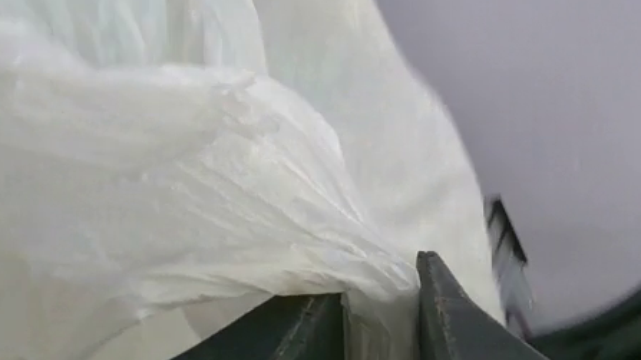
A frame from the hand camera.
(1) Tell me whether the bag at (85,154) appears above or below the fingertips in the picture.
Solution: The bag at (85,154) appears above the fingertips in the picture.
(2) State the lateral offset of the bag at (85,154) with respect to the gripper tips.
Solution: Maybe 0.065 m to the left.
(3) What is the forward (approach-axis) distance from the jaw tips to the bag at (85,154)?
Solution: 0.010 m more.
